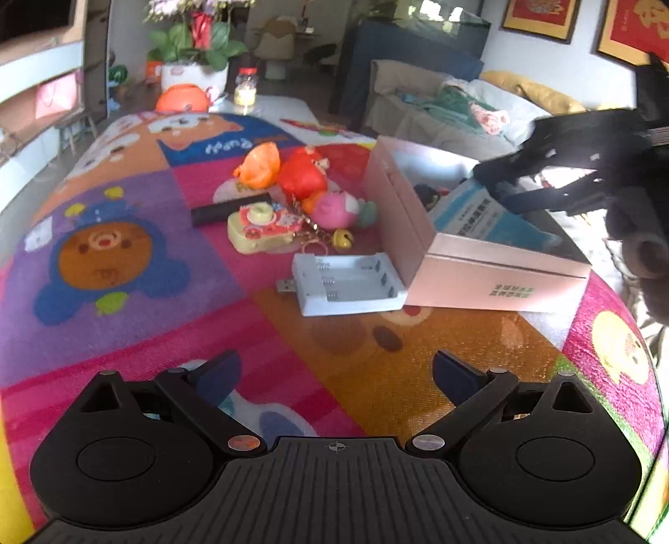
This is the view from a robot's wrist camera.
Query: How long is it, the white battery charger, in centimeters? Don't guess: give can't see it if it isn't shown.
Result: Around 7.8 centimeters long.
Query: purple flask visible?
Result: no
